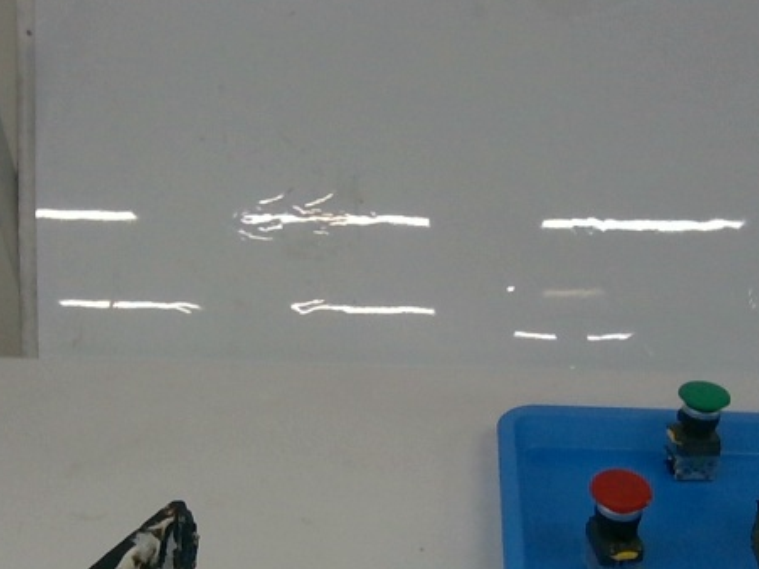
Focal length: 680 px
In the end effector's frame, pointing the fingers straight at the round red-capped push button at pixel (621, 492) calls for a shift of 4.7 inches to the right and 8.3 inches down.
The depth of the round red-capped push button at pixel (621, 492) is 16.7 inches.
